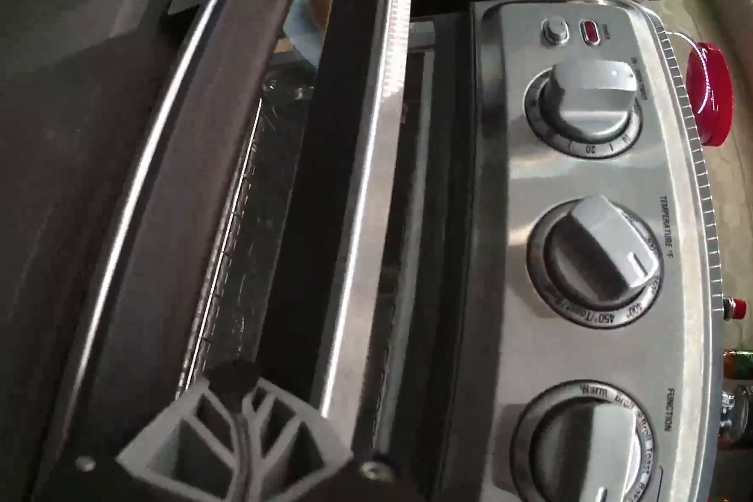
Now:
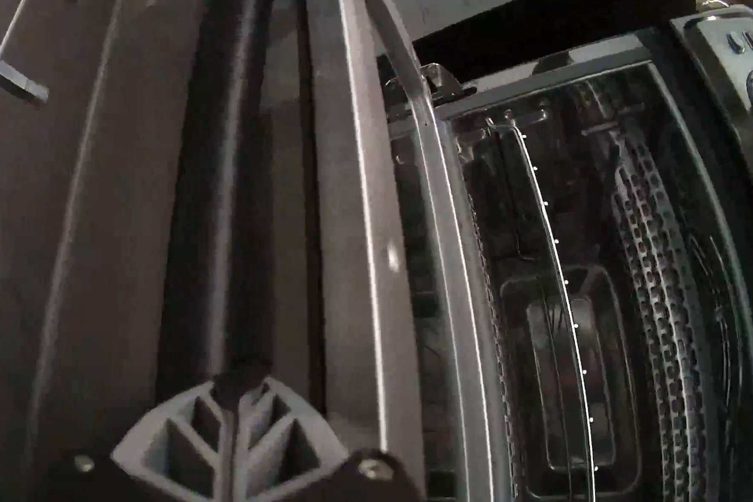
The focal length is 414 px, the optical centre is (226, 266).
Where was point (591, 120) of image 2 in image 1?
hidden
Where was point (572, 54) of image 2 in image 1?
hidden
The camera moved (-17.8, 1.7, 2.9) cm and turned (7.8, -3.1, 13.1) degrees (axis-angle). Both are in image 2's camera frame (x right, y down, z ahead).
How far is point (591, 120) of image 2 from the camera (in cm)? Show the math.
Same point in image 1: hidden, so can't triangulate
Estimated depth ≈ 24.6 cm
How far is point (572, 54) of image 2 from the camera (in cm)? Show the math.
Same point in image 1: hidden, so can't triangulate
Estimated depth ≈ 23.9 cm
